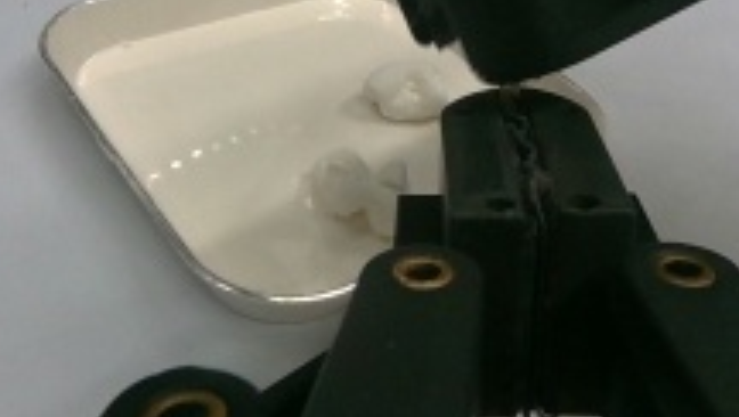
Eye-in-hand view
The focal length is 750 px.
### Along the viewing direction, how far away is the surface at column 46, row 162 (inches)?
9.1 inches

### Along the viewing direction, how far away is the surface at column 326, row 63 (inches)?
11.1 inches

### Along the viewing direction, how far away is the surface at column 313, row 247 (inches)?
8.6 inches

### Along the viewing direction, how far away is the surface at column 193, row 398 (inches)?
2.6 inches

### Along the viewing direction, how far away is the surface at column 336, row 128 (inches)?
10.1 inches

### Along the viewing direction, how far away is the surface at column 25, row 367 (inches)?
7.3 inches

